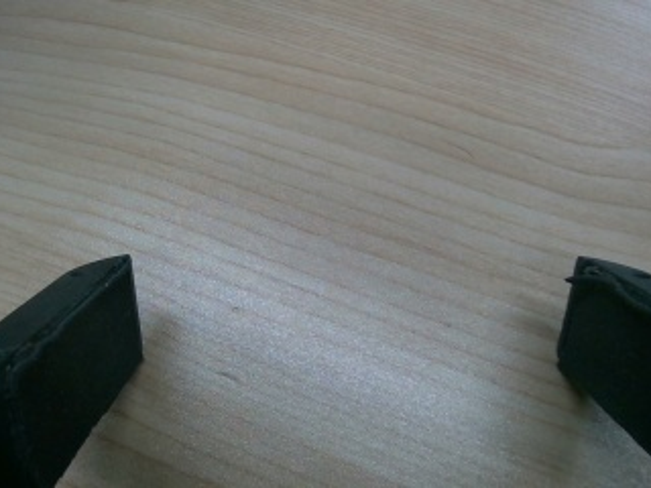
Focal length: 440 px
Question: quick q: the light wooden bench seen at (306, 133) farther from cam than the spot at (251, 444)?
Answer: Yes.

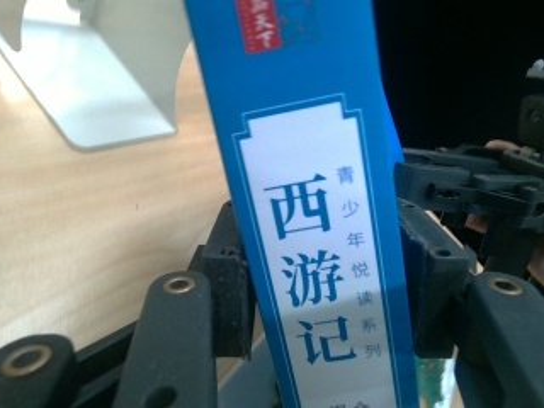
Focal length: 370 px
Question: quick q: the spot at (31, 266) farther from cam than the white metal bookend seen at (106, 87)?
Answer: No.

